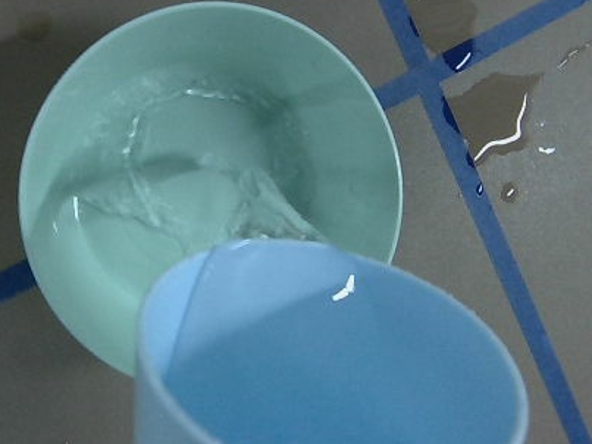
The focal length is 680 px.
<question>How far off is the spot at pixel (428, 391) from whoever took this picture (centimetres)?</question>
<answer>14.6</answer>
<question>So how far away from us is the spot at pixel (88, 36) in this picture (centimetres)?</question>
<answer>23.1</answer>
<question>Next, the distance between the spot at pixel (428, 391) and the spot at pixel (119, 359). Answer in centimetres.</question>
<answer>9.7</answer>
<question>Distance of the spot at pixel (119, 359) from the lens (centimetres)?</question>
<answer>20.1</answer>
